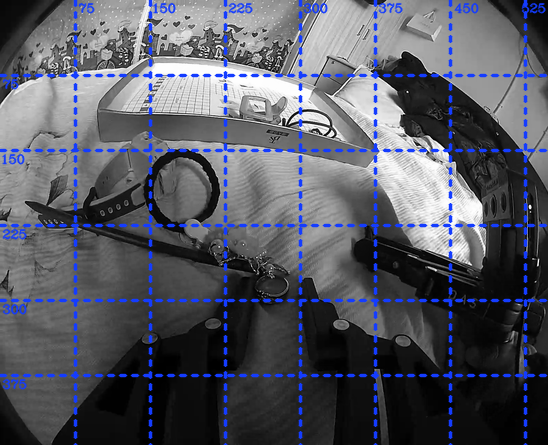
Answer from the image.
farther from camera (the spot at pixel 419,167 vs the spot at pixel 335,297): the spot at pixel 419,167
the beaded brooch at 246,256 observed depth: 11.4 cm
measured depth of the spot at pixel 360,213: 19.1 cm
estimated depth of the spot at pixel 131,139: 14.8 cm
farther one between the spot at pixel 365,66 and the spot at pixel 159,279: the spot at pixel 365,66
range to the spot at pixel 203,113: 21.4 cm
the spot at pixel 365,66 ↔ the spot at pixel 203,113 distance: 116.3 cm
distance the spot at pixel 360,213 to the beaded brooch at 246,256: 12.8 cm
